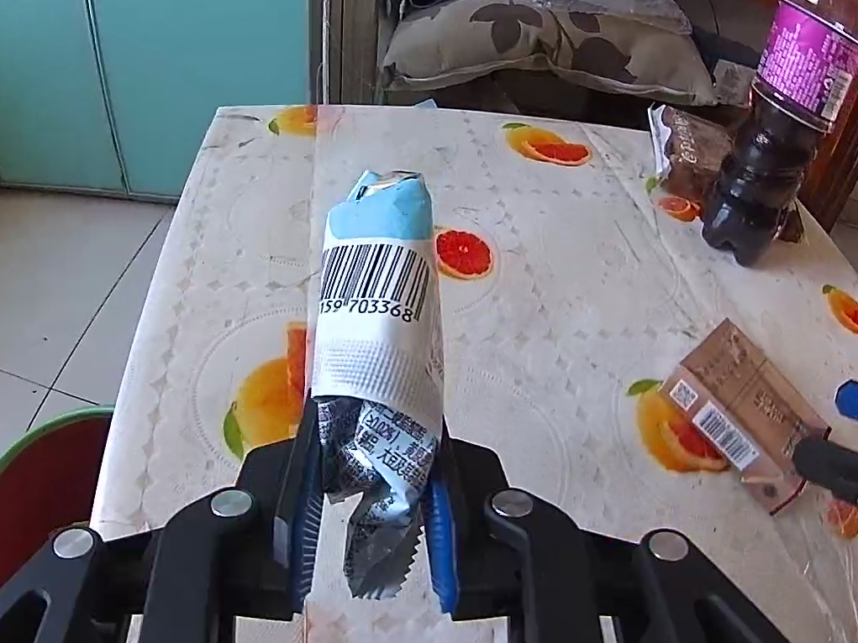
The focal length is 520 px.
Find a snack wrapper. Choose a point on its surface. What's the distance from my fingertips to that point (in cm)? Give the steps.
Where the fingertips would meet: pixel (371, 414), depth ≈ 13.1 cm
Snack wrapper: pixel (378, 326), depth ≈ 9.1 cm
Forward = object depth − fingertip depth = 9.1 − 13.1 = -4.0 cm
Right of the fingertips ≈ 0.1 cm
Down from the fingertips ≈ -2.7 cm
Distance = √(forward² + right² + down²) = √((-4.0)² + 0.1² + (-2.7)²) = 4.8 cm
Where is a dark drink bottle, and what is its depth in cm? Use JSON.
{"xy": [780, 117], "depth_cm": 22.4}
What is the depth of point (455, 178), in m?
0.333
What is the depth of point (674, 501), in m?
0.175
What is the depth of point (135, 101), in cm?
84.1
